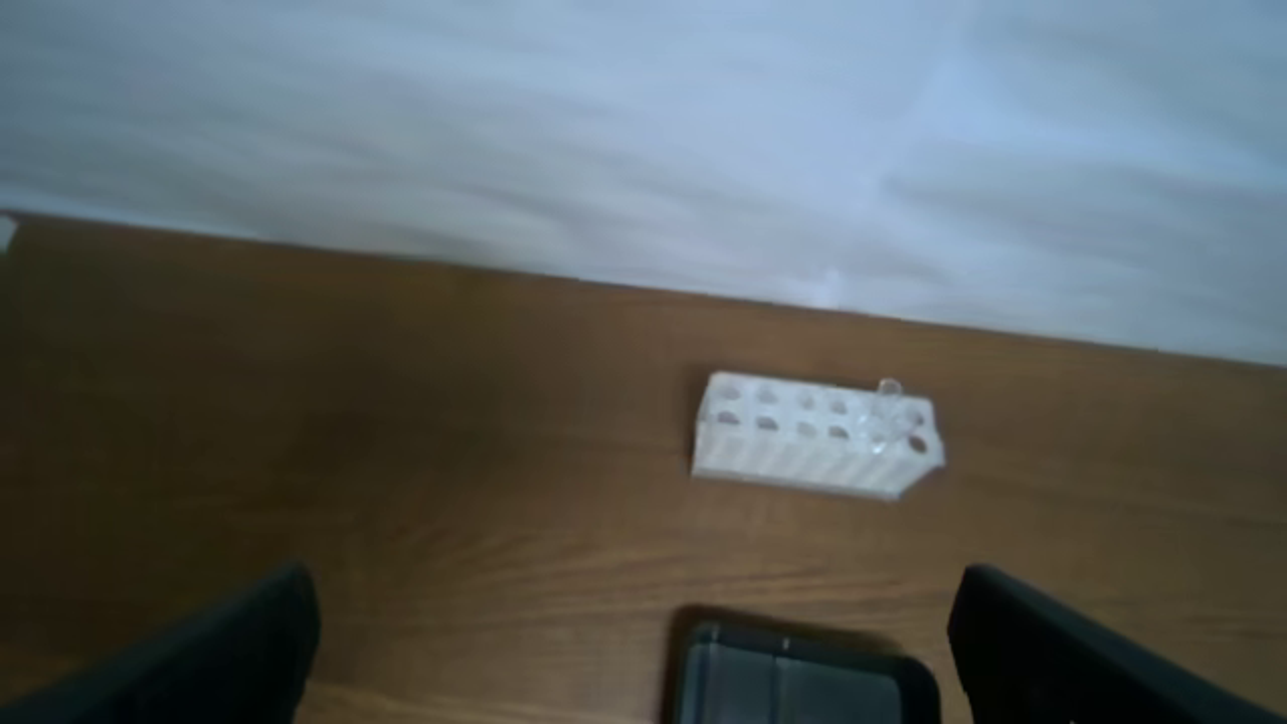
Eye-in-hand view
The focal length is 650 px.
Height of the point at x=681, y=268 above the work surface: 30 mm
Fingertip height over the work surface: 426 mm
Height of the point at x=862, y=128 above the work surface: 215 mm
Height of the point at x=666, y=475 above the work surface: 0 mm
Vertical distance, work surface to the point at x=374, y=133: 155 mm
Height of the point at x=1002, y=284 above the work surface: 70 mm
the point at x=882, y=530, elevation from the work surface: 0 mm
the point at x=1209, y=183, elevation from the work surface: 210 mm
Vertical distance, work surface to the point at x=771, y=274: 40 mm
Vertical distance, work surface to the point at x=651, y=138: 183 mm
